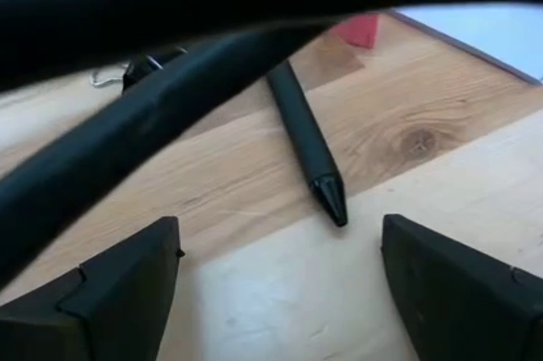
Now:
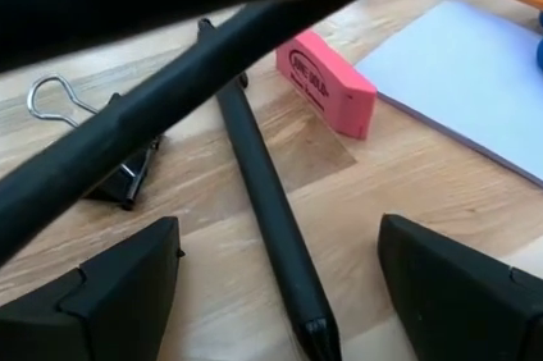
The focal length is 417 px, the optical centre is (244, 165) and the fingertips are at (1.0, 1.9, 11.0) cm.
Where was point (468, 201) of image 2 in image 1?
[460, 94]
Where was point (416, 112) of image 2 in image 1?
[420, 23]
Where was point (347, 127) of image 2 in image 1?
[357, 39]
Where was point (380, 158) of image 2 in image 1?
[386, 62]
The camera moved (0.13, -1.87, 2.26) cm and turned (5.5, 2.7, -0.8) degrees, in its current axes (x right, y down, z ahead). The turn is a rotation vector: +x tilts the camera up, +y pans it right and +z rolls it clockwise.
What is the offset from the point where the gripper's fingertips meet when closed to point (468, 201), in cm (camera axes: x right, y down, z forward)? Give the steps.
In image 1: (460, 94)
Lens distortion: small
With the camera's turn undone = (460, 94) rotated by (-5.5, -2.7, 0.8) degrees = (434, 139)
Shift in y = 139 − 201 = -62 px
Pixels from centre = 139 − 165 = -26 px
Depth = (focal length × move down − pixels from centre × move ahead) / shift = (417 × (-1.87) − (-26) × 2.26) / (-62) = (-779.79 − (-58.76)) / (-62) = -721.03 / (-62) = 11.6 cm
Right of the camera = (x − centre x) × depth / focal length = (468 − 244) × 11.6 / 417 = 6.2 cm
Down from the camera = (y − centre y) × depth / focal length = (201 − 165) × 11.6 / 417 = 1.0 cm
From the fingertips = (right, down, depth) − fingertips = (6.2, 1.0, 11.6) − (1.0, 1.9, 11.0) = (5.2, -0.9, 0.6) cm
Between the fingers? no
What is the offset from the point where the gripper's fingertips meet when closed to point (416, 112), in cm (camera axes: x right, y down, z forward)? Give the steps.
In image 1: (420, 23)
Lens distortion: small
With the camera's turn undone = (420, 23) rotated by (-5.5, -2.7, 0.8) degrees = (395, 71)
Shift in y = 71 − 112 = -41 px
Pixels from centre = 71 − 165 = -94 px
Depth = (focal length × move down − pixels from centre × move ahead) / shift = (417 × (-1.87) − (-94) × 2.26) / (-41) = (-779.79 − (-212.44)) / (-41) = -567.35 / (-41) = 13.8 cm
Right of the camera = (x − centre x) × depth / focal length = (416 − 244) × 13.8 / 417 = 5.7 cm
Down from the camera = (y − centre y) × depth / focal length = (112 − 165) × 13.8 / 417 = -1.8 cm
From the fingertips = (right, down, depth) − fingertips = (5.7, -1.8, 13.8) − (1.0, 1.9, 11.0) = (4.7, -3.7, 2.8) cm
Between the fingers? no
